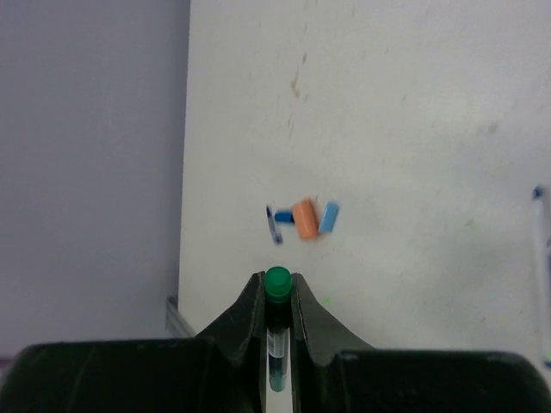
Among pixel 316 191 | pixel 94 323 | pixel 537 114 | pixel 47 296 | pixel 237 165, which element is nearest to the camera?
pixel 537 114

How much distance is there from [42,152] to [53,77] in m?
0.12

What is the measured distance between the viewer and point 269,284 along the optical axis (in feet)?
0.38

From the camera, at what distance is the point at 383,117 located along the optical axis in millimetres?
292

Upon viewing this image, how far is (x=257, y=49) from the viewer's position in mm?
425

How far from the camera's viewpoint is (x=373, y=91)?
298 mm

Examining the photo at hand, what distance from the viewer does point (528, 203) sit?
21.5 centimetres

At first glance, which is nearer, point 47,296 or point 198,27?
point 198,27

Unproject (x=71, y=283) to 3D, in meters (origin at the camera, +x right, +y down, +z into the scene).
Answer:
(-0.386, 0.131, 0.615)

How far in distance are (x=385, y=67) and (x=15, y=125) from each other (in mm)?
525

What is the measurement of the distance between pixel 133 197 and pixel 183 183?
0.10 metres

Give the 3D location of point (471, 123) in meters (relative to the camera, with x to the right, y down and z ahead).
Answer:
(0.134, -0.063, 0.237)

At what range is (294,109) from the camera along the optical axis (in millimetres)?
380

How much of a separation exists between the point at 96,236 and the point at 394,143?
555mm

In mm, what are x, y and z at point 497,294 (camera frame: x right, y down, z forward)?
(150, 58, 233)

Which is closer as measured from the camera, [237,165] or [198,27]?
[237,165]

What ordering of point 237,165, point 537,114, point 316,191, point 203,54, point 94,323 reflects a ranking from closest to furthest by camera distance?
point 537,114, point 316,191, point 237,165, point 203,54, point 94,323

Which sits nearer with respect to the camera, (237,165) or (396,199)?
(396,199)

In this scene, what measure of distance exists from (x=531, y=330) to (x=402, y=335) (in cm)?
10.1

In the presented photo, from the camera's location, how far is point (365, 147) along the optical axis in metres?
0.31

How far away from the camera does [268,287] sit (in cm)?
11.3

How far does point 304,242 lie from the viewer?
15.22 inches

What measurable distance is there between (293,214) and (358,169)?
3.59 inches
